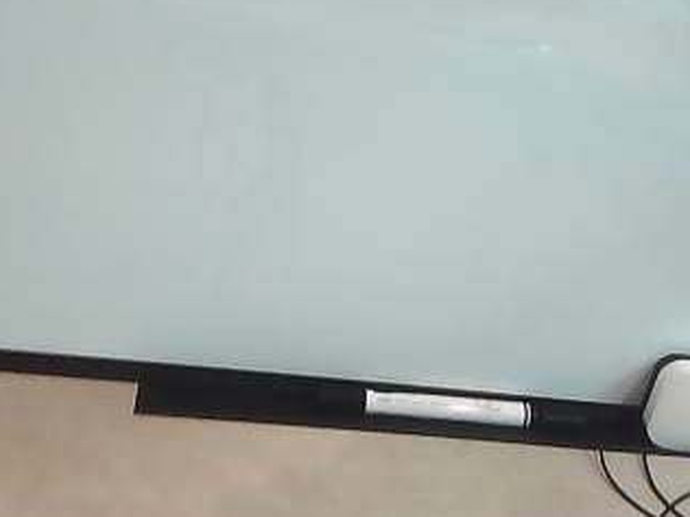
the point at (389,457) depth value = 161.0 cm.
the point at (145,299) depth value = 57.7 cm.
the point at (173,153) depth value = 53.2 cm.
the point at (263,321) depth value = 59.3 cm.
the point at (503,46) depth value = 51.8 cm.
